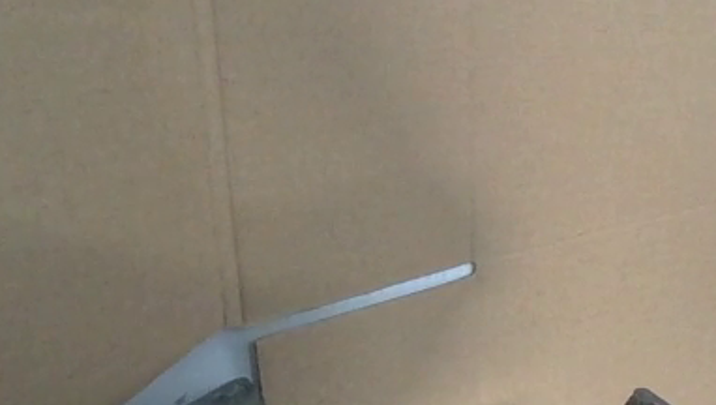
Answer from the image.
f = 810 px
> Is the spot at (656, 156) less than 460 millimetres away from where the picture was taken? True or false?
true
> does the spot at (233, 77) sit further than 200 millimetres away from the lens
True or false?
false
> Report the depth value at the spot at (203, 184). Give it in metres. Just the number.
0.142
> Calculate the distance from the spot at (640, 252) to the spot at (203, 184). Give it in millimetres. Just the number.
134
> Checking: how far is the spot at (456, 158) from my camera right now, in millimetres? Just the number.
180
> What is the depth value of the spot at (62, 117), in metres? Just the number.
0.127
